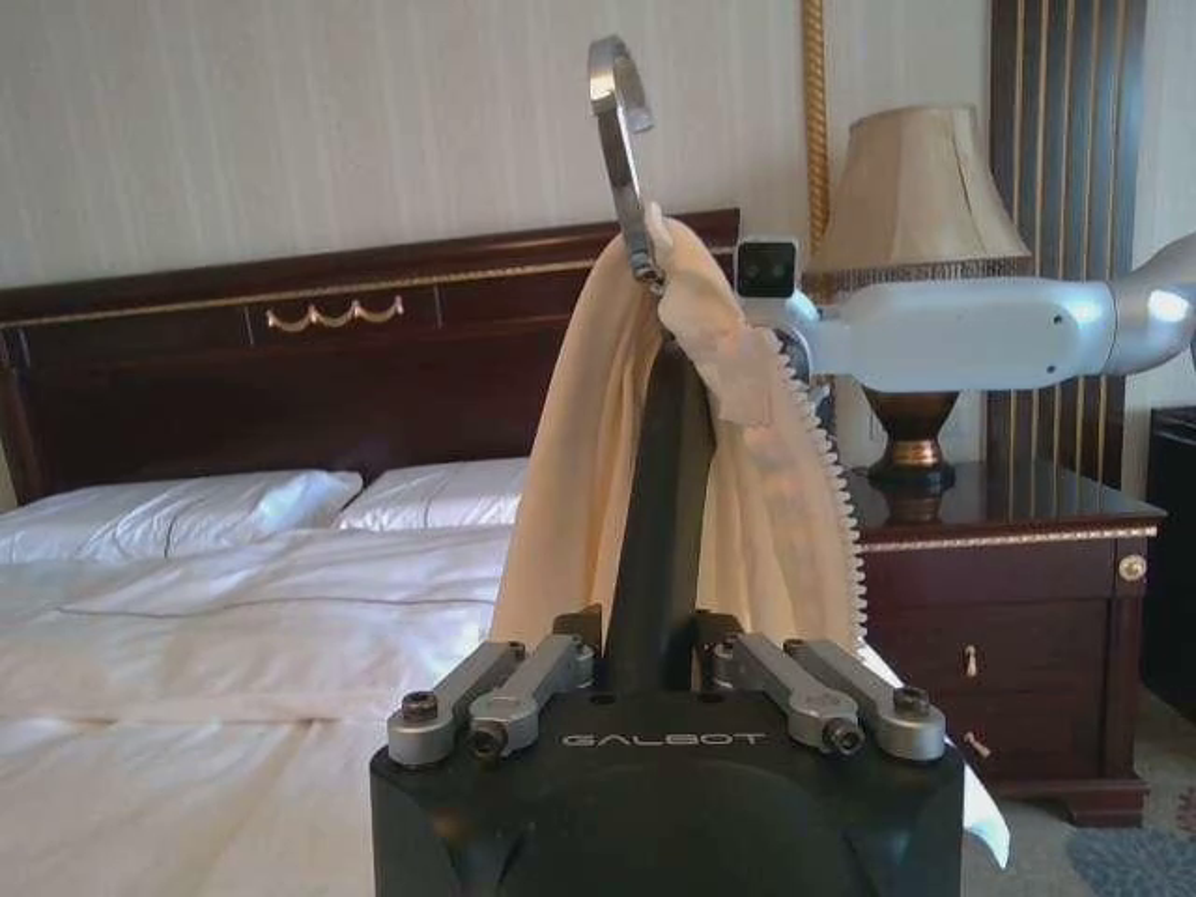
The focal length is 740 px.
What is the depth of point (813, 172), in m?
1.676
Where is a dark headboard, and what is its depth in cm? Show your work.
Pixel: (152, 374)
Edge pixels: (299, 258), (322, 466)
Apparent size = sqrt((322 - 299)**2 + (466 - 258)**2) = 209 px
True size ~ 51.4 cm
Distance = focal length * true size / apparent size = 740 * 51.4 / 209 = 182.0 cm
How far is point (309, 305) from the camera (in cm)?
178.2
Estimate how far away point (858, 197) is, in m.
1.433
